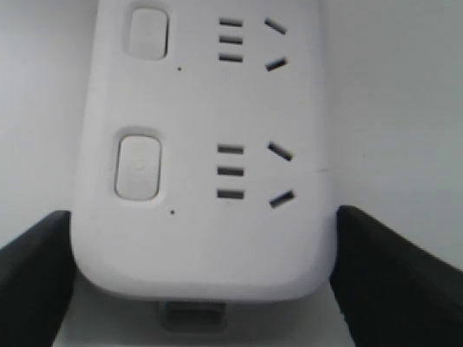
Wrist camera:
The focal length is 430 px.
Question: Give the depth of the power strip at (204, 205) relative to the camera. Roughly is fine.
Answer: 4 inches.

